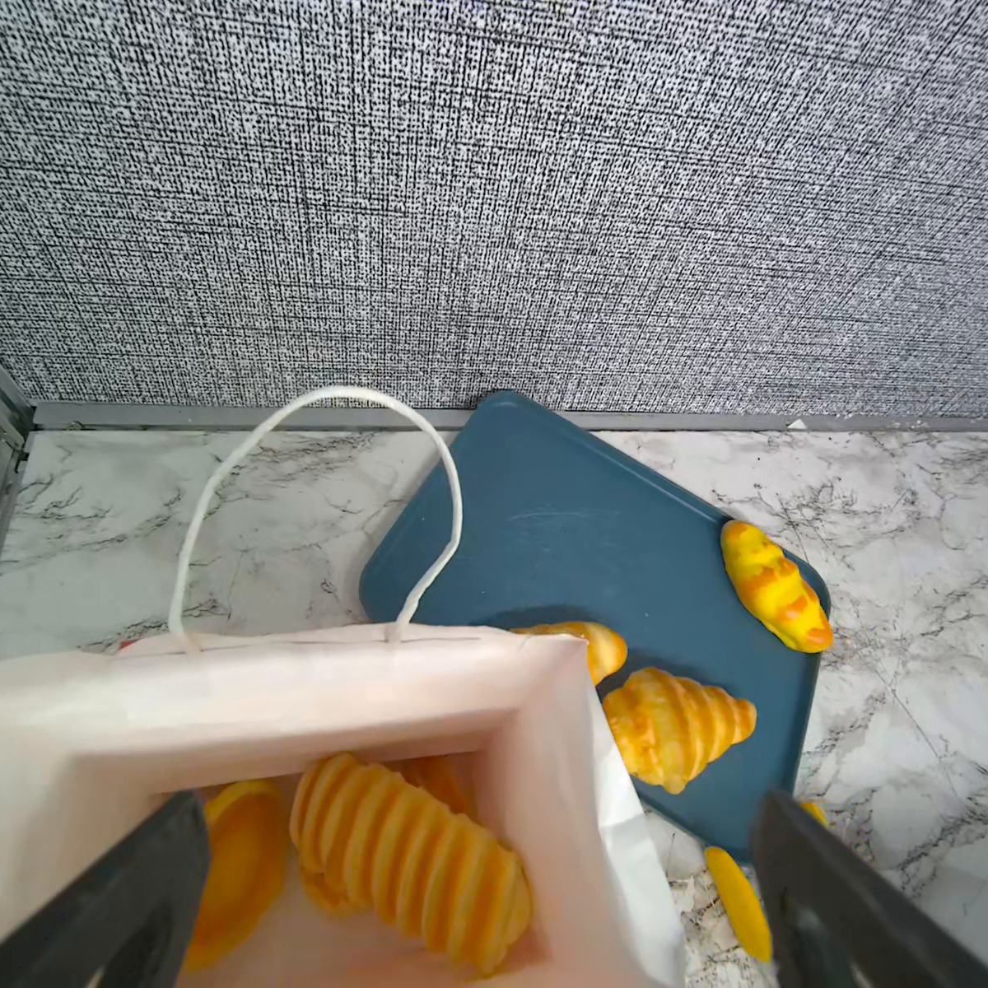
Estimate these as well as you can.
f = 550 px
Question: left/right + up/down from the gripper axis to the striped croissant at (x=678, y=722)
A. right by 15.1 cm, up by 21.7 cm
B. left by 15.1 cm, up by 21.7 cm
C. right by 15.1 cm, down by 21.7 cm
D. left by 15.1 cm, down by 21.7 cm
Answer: C

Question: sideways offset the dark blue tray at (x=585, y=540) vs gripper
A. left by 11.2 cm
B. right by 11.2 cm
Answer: B

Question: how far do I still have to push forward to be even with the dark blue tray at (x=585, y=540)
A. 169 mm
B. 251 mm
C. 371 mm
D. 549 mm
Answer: C

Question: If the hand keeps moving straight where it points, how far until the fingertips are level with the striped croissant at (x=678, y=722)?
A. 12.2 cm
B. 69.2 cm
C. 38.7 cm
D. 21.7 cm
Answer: D

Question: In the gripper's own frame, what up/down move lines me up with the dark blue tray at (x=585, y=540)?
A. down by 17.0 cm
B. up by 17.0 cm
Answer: A

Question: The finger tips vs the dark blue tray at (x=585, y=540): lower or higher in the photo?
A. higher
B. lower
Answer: B

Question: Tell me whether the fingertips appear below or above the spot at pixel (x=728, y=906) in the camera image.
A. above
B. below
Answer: A

